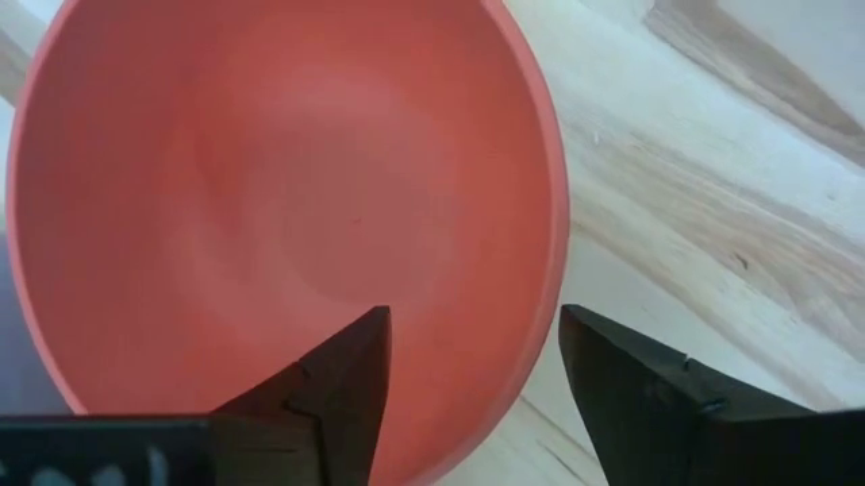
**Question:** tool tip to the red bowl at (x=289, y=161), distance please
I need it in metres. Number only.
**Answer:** 0.095

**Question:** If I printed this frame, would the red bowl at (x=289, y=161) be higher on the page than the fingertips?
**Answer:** yes

